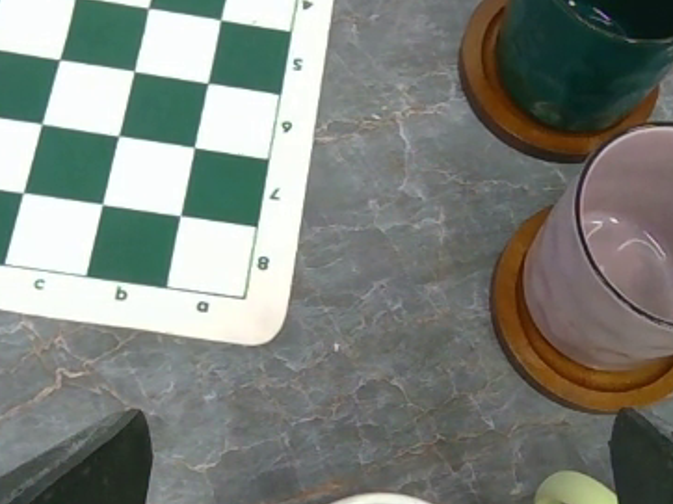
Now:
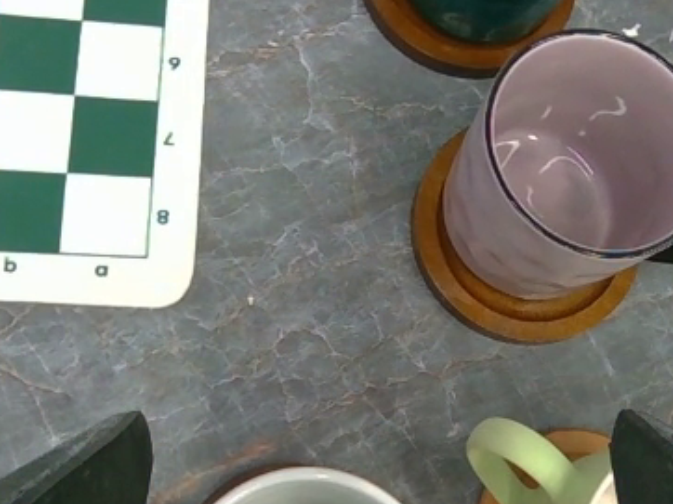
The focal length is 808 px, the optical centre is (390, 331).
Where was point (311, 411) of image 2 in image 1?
[383, 457]
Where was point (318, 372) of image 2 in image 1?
[393, 421]
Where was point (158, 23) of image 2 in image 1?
[275, 91]
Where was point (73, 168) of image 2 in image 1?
[186, 212]
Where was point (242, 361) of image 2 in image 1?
[323, 403]
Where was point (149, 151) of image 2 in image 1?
[256, 203]
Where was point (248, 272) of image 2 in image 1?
[335, 321]
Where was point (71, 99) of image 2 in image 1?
[191, 151]
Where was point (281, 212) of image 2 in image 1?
[371, 269]
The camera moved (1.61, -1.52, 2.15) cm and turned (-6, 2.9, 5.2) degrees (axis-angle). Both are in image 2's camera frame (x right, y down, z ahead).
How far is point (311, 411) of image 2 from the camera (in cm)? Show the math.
In image 1: (383, 457)
Lens distortion: small
Corrected for the turn = (383, 457) rotated by (6, -2.9, -5.2) degrees = (350, 374)
Disparity in x = 350 - 311 = 39 px
Pixels from centre = 350 - 390 = -40 px
Depth = (focal length · move right - pixels from centre · move ahead) / disparity = (808 · 1.61 - (-40) · 2.15) / 39 = (1300.88 - (-86)) / 39 = 1386.88 / 39 = 35.6 cm
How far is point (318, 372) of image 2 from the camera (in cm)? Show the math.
In image 1: (393, 421)
Lens distortion: small
Corrected for the turn = (393, 421) rotated by (6, -2.9, -5.2) degrees = (356, 337)
Disparity in x = 356 - 318 = 38 px
Pixels from centre = 356 - 390 = -34 px
Depth = (focal length · move right - pixels from centre · move ahead) / disparity = (808 · 1.61 - (-34) · 2.15) / 38 = (1300.88 - (-73.1)) / 38 = 1373.98 / 38 = 36.2 cm
